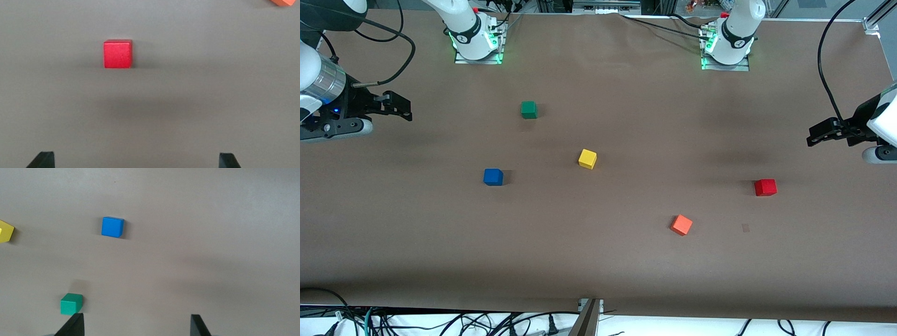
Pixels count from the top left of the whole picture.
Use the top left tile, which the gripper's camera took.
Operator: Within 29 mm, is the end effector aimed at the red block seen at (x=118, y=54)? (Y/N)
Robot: N
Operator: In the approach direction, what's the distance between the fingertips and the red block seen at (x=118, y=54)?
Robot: 35.5 cm
